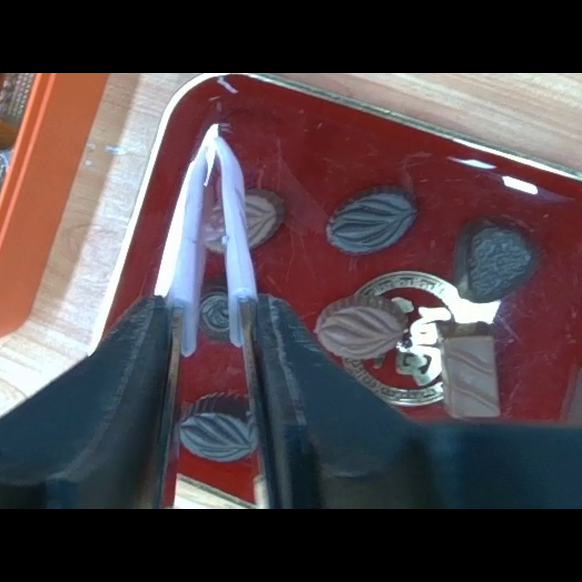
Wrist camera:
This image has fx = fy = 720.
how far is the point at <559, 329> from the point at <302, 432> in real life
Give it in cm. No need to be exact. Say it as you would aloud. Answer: twenty-four centimetres
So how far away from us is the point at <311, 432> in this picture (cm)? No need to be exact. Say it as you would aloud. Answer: eight centimetres
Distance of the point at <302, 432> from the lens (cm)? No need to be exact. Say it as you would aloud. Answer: eight centimetres
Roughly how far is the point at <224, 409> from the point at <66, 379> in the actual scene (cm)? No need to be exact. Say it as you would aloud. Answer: twenty-one centimetres
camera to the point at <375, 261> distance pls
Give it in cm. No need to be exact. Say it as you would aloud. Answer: thirty centimetres
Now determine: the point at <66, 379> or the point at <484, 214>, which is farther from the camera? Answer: the point at <484, 214>
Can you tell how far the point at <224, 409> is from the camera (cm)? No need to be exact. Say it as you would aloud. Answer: thirty centimetres
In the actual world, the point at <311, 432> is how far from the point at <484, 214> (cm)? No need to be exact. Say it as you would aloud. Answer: twenty-three centimetres
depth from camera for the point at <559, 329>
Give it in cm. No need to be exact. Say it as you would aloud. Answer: twenty-nine centimetres
